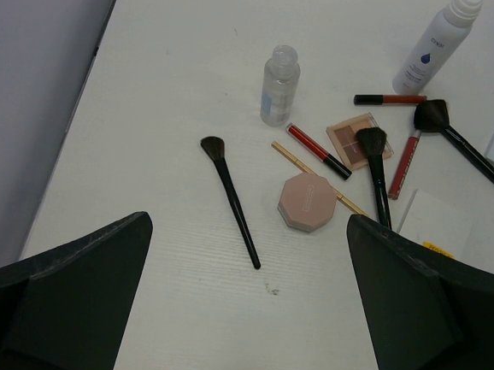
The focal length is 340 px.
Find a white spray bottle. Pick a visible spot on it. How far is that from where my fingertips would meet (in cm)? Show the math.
Where the fingertips would meet: pixel (248, 219), depth ~ 14.9 cm
White spray bottle: pixel (436, 44), depth ~ 38.3 cm
Forward = object depth - fingertip depth = 38.3 - 14.9 = 23.4 cm
Right of the fingertips ~ 20.9 cm
Down from the fingertips ~ -17.7 cm
Total distance = sqrt(forward**2 + right**2 + down**2) = sqrt(23.4**2 + 20.9**2 + (-17.7)**2) = 36.0 cm
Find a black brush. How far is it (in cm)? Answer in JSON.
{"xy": [231, 202], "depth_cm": 39.8}
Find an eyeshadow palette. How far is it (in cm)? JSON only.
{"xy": [349, 142], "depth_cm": 43.6}
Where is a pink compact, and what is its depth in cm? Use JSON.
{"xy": [307, 203], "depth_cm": 38.0}
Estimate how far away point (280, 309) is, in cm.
36.5
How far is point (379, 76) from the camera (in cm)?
48.6
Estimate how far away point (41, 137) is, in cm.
42.2
